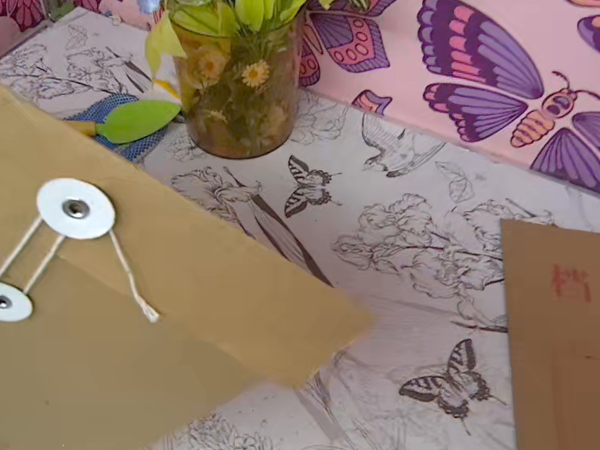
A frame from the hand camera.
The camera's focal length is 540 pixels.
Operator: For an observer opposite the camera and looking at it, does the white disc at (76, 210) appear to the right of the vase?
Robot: yes
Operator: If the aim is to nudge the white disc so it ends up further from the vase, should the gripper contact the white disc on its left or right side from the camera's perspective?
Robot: right
